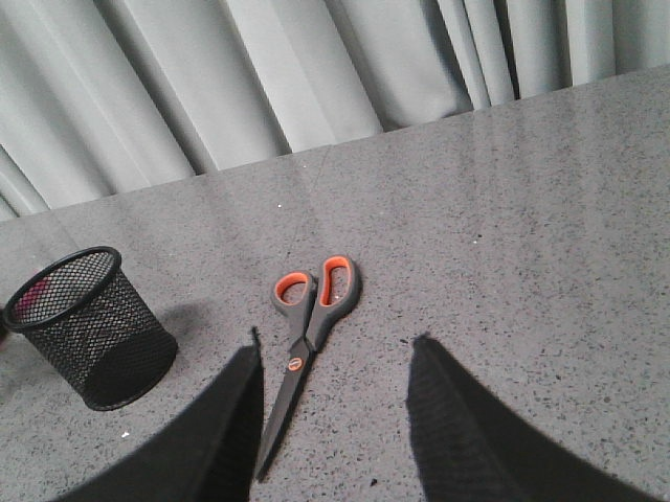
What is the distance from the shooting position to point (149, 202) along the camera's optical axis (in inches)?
28.60

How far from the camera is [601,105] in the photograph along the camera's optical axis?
530 millimetres

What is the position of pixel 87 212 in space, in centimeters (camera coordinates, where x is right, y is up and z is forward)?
(-37.6, 4.1, 77.3)

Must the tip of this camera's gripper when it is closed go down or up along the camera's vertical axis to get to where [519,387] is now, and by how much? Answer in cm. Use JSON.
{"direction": "down", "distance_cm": 5.3}

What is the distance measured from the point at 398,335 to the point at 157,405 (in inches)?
7.38

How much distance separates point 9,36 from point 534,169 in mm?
694

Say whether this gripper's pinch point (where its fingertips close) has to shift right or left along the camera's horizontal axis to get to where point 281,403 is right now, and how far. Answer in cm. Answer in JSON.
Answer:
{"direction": "left", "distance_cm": 3.9}

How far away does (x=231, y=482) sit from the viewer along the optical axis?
0.266ft

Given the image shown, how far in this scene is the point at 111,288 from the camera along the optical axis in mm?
377

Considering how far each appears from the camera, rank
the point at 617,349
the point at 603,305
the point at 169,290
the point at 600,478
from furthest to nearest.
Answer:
the point at 169,290 > the point at 603,305 > the point at 617,349 > the point at 600,478

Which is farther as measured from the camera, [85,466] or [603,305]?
[85,466]

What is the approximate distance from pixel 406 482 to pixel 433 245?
0.677ft

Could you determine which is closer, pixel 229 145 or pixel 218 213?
pixel 218 213

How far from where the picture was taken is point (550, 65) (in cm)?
61.0

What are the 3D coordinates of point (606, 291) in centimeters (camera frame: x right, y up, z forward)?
(17.1, -3.3, 33.1)

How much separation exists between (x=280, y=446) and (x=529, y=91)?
511mm

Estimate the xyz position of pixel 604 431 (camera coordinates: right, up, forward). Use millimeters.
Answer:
(133, -96, 260)

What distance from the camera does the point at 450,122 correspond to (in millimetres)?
616

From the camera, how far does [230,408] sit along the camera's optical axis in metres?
0.084

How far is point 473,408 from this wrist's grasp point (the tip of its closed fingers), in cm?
4.1

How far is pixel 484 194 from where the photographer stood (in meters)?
0.470

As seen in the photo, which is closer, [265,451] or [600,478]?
[600,478]

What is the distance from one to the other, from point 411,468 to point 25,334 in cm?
28.0

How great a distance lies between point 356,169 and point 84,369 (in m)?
0.348

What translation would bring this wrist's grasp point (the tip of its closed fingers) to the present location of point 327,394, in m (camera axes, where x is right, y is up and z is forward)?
(-0.008, -0.070, 0.222)

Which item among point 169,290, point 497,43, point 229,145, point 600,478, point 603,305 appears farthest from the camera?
point 229,145

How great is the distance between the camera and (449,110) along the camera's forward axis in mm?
679
